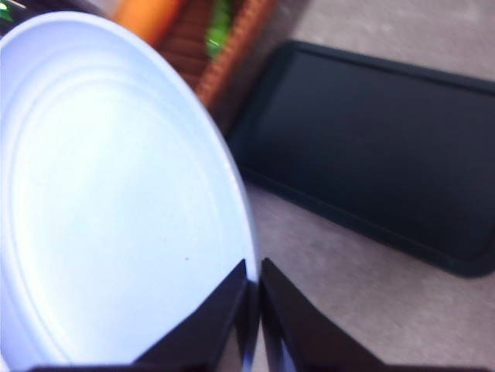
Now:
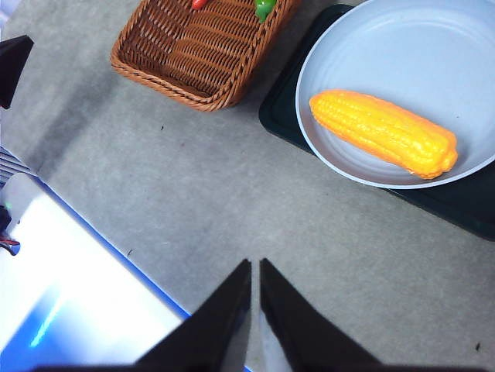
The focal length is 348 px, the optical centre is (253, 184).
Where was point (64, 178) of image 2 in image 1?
hidden
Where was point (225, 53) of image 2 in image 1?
hidden
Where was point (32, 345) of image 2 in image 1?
out of view
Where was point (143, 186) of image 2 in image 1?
hidden
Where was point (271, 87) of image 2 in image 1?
[227, 125]
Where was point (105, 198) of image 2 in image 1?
hidden
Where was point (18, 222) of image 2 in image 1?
out of view
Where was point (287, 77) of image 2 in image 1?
[243, 114]
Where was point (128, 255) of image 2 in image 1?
hidden
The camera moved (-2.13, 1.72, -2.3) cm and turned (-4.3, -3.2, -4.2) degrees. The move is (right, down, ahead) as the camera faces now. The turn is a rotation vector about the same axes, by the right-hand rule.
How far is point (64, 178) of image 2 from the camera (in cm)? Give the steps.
Same point in image 1: hidden, so can't triangulate
Estimated depth ≈ 48.7 cm
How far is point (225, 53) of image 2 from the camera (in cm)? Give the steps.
Same point in image 1: hidden, so can't triangulate
Estimated depth ≈ 43.1 cm
